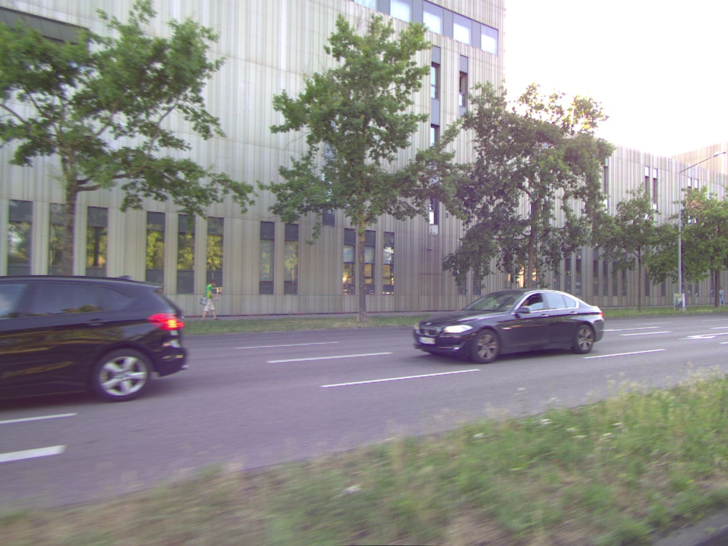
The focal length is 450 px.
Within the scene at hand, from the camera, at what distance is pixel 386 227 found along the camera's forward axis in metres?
27.1

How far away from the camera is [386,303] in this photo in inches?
1064

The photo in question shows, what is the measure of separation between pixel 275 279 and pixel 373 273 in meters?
5.92

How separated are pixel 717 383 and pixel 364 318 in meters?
13.9

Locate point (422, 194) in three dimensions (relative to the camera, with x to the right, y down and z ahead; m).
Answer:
(2.76, -3.51, 20.63)

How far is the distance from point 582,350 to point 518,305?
2.05 metres

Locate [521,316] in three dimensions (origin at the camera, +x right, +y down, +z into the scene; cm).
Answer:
(329, 87, 913)

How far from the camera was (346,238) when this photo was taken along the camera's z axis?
25884 millimetres

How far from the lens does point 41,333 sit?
5.53m

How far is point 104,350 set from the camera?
583 centimetres

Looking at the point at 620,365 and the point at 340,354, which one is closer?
the point at 620,365

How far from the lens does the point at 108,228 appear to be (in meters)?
20.6

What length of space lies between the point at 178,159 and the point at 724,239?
35.0m

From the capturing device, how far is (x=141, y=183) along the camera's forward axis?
17625 millimetres

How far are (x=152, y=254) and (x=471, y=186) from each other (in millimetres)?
15740

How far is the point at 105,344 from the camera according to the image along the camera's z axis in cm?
594

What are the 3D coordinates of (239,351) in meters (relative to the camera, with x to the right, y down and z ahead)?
(-2.82, 1.72, 10.38)

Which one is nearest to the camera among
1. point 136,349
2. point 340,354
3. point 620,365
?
point 136,349

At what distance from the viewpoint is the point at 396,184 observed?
1880 centimetres

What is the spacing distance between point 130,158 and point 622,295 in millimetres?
38127

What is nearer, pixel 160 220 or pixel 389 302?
pixel 160 220

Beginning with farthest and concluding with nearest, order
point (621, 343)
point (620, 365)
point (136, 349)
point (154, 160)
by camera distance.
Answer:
point (154, 160), point (621, 343), point (620, 365), point (136, 349)

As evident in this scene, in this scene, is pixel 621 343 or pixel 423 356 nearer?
pixel 423 356
